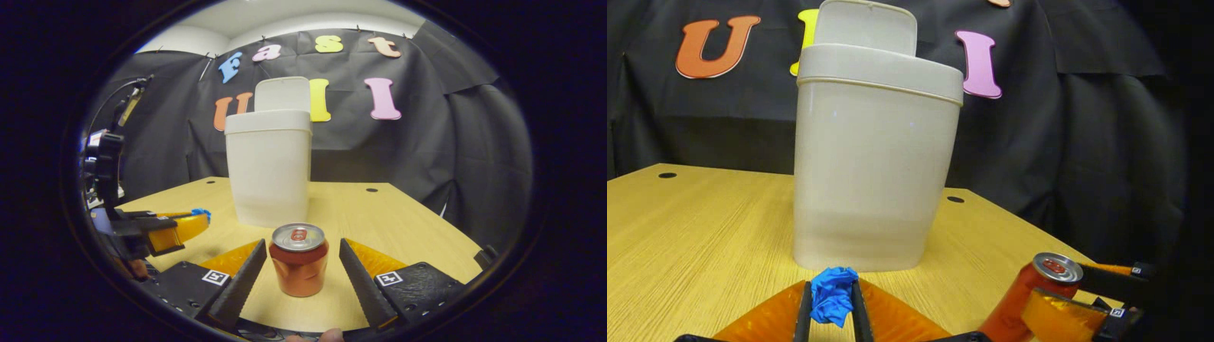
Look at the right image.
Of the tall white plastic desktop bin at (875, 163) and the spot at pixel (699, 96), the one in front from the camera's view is the tall white plastic desktop bin at (875, 163).
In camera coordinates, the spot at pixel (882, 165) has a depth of 9.9 inches.
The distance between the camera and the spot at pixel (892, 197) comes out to 10.4 inches.
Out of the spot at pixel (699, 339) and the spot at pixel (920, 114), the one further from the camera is the spot at pixel (920, 114).
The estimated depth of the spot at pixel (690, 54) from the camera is 18.3 inches.
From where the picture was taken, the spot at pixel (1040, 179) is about 34.5 inches away.
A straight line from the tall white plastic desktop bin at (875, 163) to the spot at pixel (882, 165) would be 0.3 inches long.
